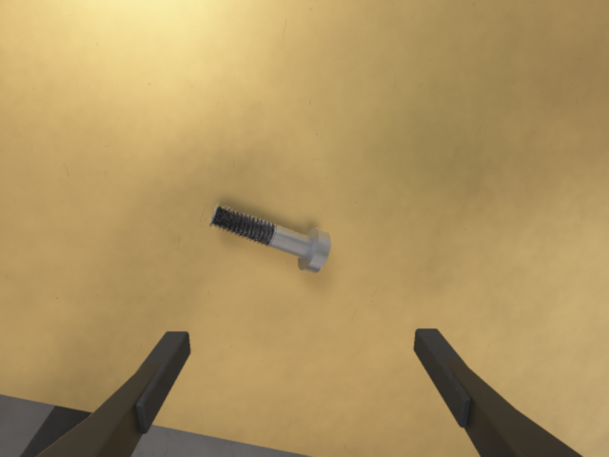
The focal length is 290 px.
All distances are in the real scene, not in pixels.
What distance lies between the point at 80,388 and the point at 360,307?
0.27m

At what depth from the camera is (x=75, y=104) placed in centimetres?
19.5

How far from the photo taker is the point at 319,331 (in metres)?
0.29

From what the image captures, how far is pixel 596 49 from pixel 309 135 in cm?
28.2

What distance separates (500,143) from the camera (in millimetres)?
274

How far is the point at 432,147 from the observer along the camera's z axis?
10.24 inches

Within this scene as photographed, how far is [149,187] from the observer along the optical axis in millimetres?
220

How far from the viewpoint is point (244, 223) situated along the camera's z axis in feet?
0.71

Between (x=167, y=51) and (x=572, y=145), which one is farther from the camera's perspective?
(x=572, y=145)

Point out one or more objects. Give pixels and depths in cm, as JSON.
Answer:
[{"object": "bolt", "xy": [277, 237], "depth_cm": 22.4}]

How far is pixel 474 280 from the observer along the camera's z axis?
1.040 feet

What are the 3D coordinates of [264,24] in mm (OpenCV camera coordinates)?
(-29, -145, 205)

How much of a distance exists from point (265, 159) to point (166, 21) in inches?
4.34

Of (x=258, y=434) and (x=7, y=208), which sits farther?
(x=258, y=434)

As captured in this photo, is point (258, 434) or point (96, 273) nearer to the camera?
point (96, 273)

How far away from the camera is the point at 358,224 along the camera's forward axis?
0.27m

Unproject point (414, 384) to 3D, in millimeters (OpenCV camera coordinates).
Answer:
(132, 187, 345)

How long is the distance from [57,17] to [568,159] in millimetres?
447
